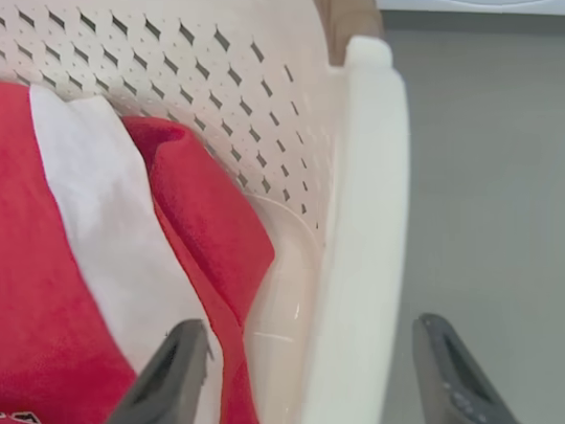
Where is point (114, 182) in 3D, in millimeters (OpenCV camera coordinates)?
(-56, -9, 174)

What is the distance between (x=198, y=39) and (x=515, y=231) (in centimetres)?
16.6

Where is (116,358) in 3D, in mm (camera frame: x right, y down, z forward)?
(-55, 49, 169)

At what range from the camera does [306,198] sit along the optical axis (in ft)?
0.622

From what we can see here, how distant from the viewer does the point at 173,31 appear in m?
0.158

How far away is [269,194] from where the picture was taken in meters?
0.204

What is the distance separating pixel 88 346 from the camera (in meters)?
0.168

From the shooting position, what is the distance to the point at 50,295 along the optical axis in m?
0.168

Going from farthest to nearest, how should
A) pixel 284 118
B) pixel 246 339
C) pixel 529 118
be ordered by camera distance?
pixel 529 118 → pixel 246 339 → pixel 284 118

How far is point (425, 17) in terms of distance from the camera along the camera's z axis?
26.8 centimetres

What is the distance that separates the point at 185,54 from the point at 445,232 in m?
0.144

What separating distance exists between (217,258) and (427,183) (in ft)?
0.378

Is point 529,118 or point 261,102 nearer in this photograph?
point 261,102

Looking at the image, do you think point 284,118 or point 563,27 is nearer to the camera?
point 284,118

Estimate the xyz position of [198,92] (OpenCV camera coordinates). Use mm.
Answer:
(-28, -39, 175)

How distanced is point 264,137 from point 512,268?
13.2 centimetres

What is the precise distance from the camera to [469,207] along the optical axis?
0.241 metres

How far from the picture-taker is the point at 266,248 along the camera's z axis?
0.662 ft

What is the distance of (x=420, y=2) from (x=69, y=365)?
0.198 meters

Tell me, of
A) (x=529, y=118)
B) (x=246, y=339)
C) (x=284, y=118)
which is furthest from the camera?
(x=529, y=118)

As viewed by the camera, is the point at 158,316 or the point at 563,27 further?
the point at 563,27

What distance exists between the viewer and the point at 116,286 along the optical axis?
0.171 metres

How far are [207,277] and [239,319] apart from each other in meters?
0.020
